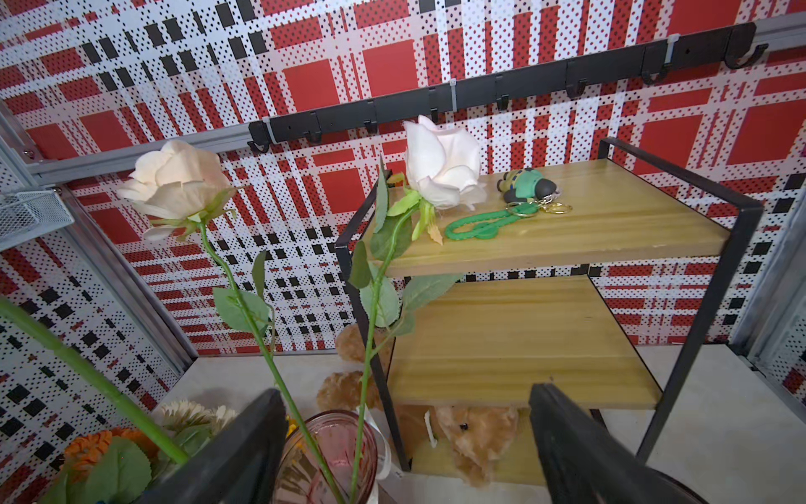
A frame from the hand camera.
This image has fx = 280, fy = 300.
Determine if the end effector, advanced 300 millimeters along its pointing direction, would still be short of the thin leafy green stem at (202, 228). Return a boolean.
false
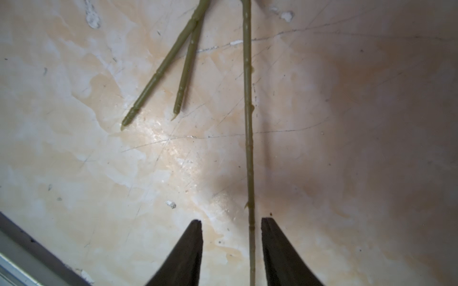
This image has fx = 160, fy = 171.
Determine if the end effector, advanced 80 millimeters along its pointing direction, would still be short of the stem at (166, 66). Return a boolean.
false
